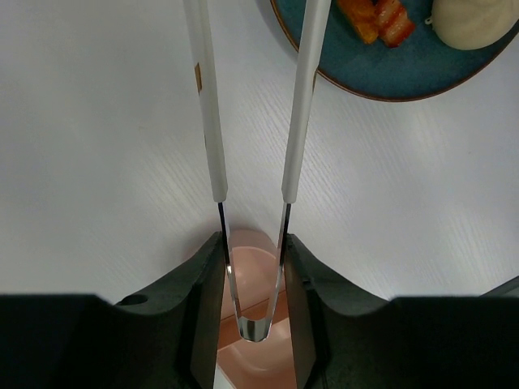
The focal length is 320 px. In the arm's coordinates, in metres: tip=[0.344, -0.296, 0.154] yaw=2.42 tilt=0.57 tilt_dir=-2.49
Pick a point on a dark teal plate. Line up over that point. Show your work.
Dark teal plate: pixel (420, 69)
Going straight down, the gripper lands at: (238, 171)
Error right in the image ~ 0.144 m
Error up in the image ~ 0.087 m
Image right, in the arm's axes = (cos(yaw), sin(yaw)) = (cos(2.42), sin(2.42)) = (-0.751, 0.661)
Image up, in the arm's axes = (-sin(yaw), cos(yaw)) = (-0.661, -0.751)
Move = error right * image right + error up * image up = 0.144 * (-0.751, 0.661) + 0.087 * (-0.661, -0.751) = (-0.166, 0.030) m
Target = tip + move = (0.344, -0.296) + (-0.166, 0.030) = (0.178, -0.266) m
Length of the move = sqrt((-0.166)**2 + 0.030**2) = 0.169 m
Lined up already (within 0.02 m)? 0.169 >= 0.02, so no
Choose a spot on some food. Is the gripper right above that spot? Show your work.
Food: pixel (368, 32)
Going straight down, the gripper lands at: (238, 171)
Error right in the image ~ 0.091 m
Error up in the image ~ 0.108 m
Image right, in the arm's axes = (cos(yaw), sin(yaw)) = (cos(2.42), sin(2.42)) = (-0.751, 0.661)
Image up, in the arm's axes = (-sin(yaw), cos(yaw)) = (-0.661, -0.751)
Move = error right * image right + error up * image up = 0.091 * (-0.751, 0.661) + 0.108 * (-0.661, -0.751) = (-0.140, -0.021) m
Target = tip + move = (0.344, -0.296) + (-0.140, -0.021) = (0.204, -0.317) m
Length of the move = sqrt((-0.140)**2 + (-0.021)**2) = 0.142 m
Lined up (within 0.02 m)? 0.142 >= 0.02, so no
